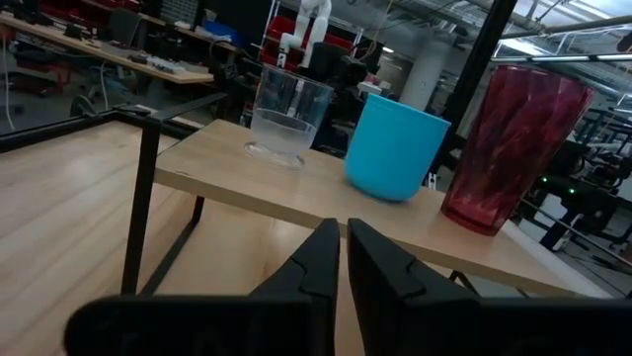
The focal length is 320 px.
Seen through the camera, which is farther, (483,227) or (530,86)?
(483,227)

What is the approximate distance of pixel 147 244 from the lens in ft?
1.160

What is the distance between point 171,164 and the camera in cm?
23.6

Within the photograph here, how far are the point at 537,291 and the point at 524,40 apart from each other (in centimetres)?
519.3

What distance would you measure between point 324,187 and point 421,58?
15.161ft

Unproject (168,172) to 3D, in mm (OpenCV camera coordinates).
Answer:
(-106, -6, 226)

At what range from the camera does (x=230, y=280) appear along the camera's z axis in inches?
13.49

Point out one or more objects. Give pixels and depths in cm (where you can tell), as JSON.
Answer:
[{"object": "glass", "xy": [286, 117]}, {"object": "mug", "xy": [396, 146], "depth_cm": 31.0}, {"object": "tumbler", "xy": [513, 148], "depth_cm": 31.5}]

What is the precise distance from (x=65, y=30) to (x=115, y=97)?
1456mm

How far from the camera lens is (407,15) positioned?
4205 millimetres

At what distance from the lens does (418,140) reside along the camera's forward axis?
0.304m

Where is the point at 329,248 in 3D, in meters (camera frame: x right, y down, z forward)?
(0.003, 0.017, 0.081)

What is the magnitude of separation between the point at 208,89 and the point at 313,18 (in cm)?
100.4

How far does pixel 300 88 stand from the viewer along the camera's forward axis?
1.076ft

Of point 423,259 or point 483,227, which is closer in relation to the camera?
point 423,259

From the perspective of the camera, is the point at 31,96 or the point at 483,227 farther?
the point at 31,96

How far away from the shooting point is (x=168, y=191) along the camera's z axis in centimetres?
47.4

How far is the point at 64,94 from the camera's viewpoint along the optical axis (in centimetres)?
328.6
